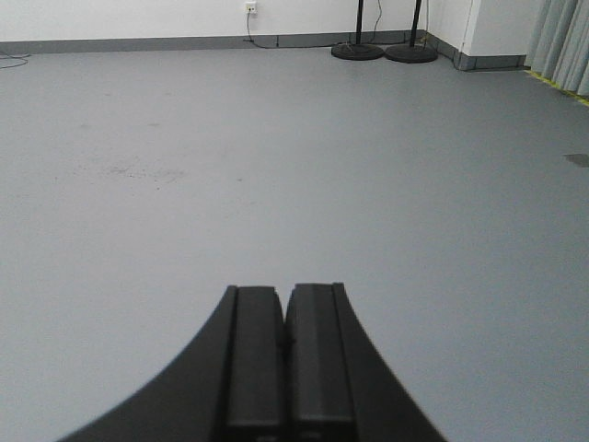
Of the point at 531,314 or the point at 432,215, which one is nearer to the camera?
the point at 531,314

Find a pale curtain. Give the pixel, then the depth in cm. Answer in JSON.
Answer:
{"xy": [563, 47], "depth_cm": 280.4}

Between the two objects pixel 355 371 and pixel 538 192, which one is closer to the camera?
pixel 355 371

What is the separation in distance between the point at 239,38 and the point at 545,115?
7.336 feet

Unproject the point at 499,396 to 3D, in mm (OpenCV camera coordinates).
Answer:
(499, 454, 1070)

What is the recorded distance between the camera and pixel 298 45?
365.5cm

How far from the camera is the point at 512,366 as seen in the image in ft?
3.739

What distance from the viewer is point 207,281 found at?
1.397 metres

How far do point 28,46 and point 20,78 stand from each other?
649 mm

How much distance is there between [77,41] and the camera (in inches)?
137.47

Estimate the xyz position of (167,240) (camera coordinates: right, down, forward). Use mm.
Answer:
(-402, 135, 1563)

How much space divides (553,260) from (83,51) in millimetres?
3434

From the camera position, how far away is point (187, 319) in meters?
1.268

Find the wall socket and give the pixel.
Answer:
[250, 8]

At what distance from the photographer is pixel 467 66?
10.207 ft

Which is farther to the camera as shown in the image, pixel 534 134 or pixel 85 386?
pixel 534 134

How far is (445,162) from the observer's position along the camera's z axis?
2.018 metres

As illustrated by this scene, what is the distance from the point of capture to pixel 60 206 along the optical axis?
1749mm

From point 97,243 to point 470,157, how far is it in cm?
159.7
